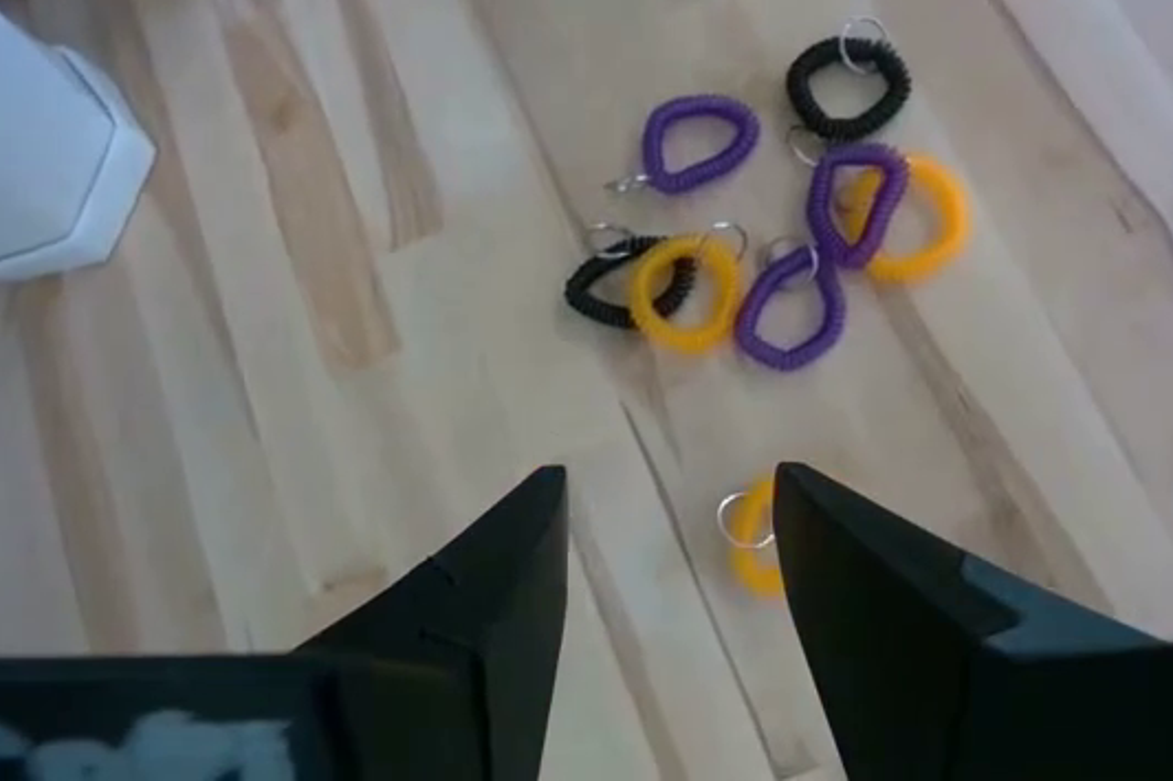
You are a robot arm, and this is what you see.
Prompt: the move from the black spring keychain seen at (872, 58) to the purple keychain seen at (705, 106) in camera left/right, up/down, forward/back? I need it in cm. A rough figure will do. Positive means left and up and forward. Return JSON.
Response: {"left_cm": 7, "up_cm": -2, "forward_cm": 1}

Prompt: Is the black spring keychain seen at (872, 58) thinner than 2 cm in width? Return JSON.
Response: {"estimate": false}

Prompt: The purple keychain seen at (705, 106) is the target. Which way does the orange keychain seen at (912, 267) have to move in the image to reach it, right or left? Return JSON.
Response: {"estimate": "left"}

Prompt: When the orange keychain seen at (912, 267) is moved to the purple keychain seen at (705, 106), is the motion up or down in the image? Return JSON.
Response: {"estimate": "up"}

